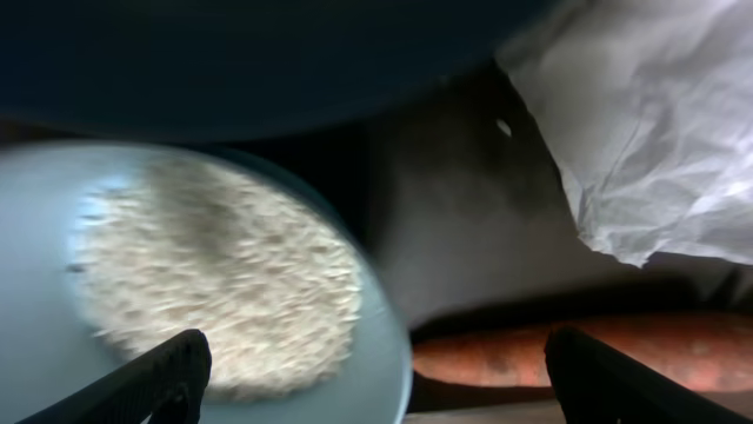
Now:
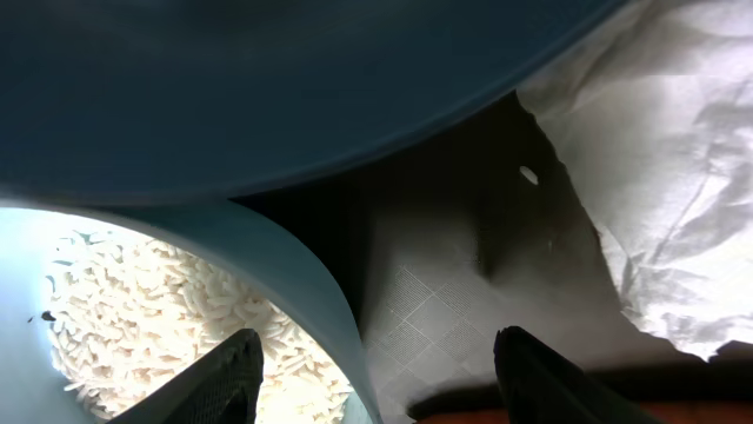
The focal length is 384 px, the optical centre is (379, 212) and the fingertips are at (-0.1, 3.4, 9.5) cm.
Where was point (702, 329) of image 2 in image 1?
[637, 242]
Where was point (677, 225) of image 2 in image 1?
[619, 160]
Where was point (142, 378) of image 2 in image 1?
[174, 318]
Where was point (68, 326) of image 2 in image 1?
[97, 277]
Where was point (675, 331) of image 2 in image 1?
[618, 247]
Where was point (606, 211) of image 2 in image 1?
[566, 151]
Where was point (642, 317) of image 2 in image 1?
[594, 238]
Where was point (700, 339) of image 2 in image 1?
[635, 250]
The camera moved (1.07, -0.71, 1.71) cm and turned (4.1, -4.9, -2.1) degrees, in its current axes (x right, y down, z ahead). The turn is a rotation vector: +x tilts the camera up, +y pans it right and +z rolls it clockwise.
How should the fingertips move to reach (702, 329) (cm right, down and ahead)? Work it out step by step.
Same point in image 1: (637, 242)
Lens distortion: small
Without the rotation = (637, 242) rotated by (-4.1, 4.9, 2.1) degrees = (689, 284)
Shift in y = 284 - 329 = -45 px
Pixels from centre = 284 - 212 = 72 px
Depth = (focal length × move down - pixels from centre × move ahead) / shift = (384 × (-0.71) - 72 × 1.71) / (-45) = (-272.64 - 123.12) / (-45) = -395.76 / (-45) = 8.8 cm
Right of the camera = (x - centre x) × depth / focal length = (702 - 379) × 8.8 / 384 = 7.4 cm
Down from the camera = (y - centre y) × depth / focal length = (329 - 212) × 8.8 / 384 = 2.7 cm
From the fingertips = (right, down, depth) - fingertips = (7.4, 2.7, 8.8) - (-0.1, 3.4, 9.5) = (7.5, -0.7, -0.7) cm
Between the fingers? no
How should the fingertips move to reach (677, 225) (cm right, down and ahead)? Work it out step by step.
Same point in image 1: (619, 160)
Lens distortion: small
Without the rotation = (619, 160) rotated by (-4.1, 4.9, 2.1) degrees = (667, 195)
Shift in y = 195 - 225 = -30 px
Pixels from centre = 195 - 212 = -17 px
Depth = (focal length × move down - pixels from centre × move ahead) / shift = (384 × (-0.71) - (-17) × 1.71) / (-30) = (-272.64 - (-29.07)) / (-30) = -243.57 / (-30) = 8.1 cm
Right of the camera = (x - centre x) × depth / focal length = (677 - 379) × 8.1 / 384 = 6.3 cm
Down from the camera = (y - centre y) × depth / focal length = (225 - 212) × 8.1 / 384 = 0.3 cm
From the fingertips = (right, down, depth) - fingertips = (6.3, 0.3, 8.1) - (-0.1, 3.4, 9.5) = (6.4, -3.1, -1.4) cm
Between the fingers? no
